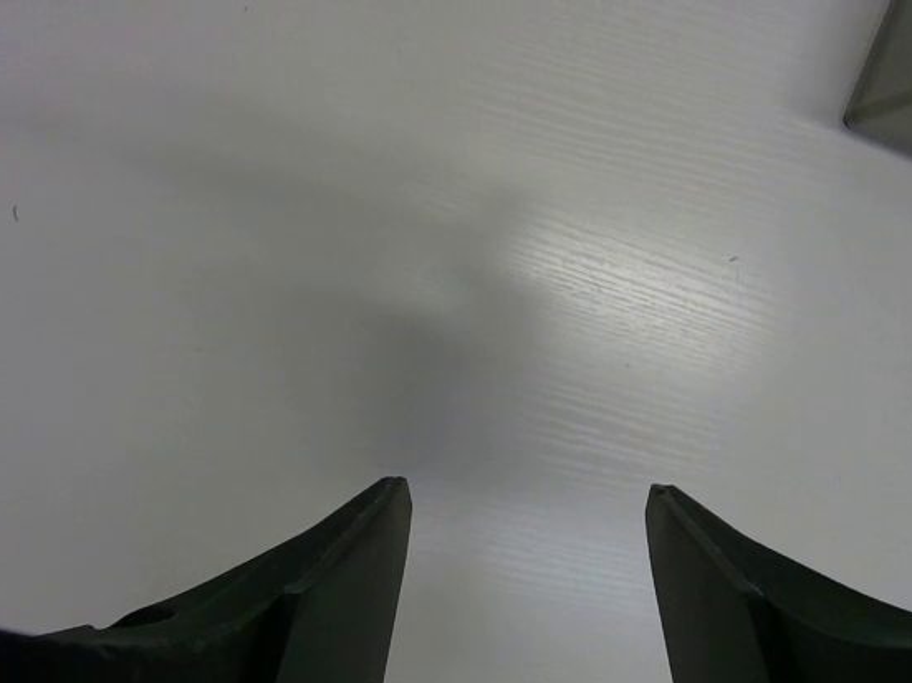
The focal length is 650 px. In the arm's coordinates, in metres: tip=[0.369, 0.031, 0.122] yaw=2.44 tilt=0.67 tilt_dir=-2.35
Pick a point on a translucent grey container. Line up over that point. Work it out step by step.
Translucent grey container: at (907, 106)
Spot straight below the gripper: (506, 396)
Offset right in the picture: about 0.140 m
Offset up in the picture: about 0.108 m
Picture right, in the arm's axes = (cos(yaw), sin(yaw)) = (cos(2.44), sin(2.44)) = (-0.764, 0.645)
Picture up, in the arm's axes = (-sin(yaw), cos(yaw)) = (-0.645, -0.764)
Move = offset right * picture right + offset up * picture up = 0.140 * (-0.764, 0.645) + 0.108 * (-0.645, -0.764) = (-0.177, 0.008) m
New position = tip + move = (0.369, 0.031) + (-0.177, 0.008) = (0.192, 0.039) m
Distance to move = sqrt((-0.177)^2 + 0.008^2) = 0.177 m
Lined up already (within 0.02 m)? 0.177 >= 0.02, so no
